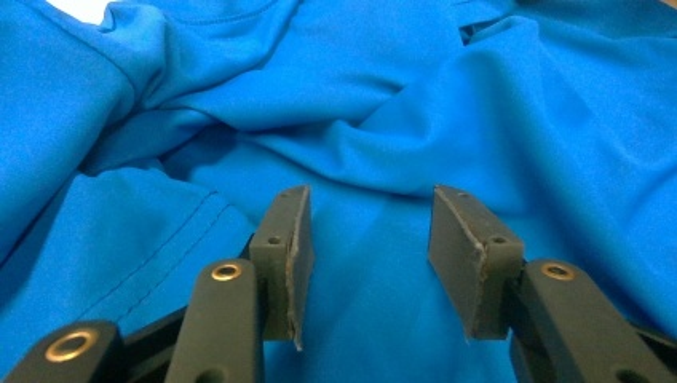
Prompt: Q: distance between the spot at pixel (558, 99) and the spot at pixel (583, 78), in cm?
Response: 2.9

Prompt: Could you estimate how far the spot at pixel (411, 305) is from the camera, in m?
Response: 0.098

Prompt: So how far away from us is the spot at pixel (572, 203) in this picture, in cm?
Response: 11.7

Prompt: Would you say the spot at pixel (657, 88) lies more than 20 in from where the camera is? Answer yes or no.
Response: no

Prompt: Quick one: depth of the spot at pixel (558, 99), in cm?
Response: 16.9

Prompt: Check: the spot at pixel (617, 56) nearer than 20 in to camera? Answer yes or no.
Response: yes

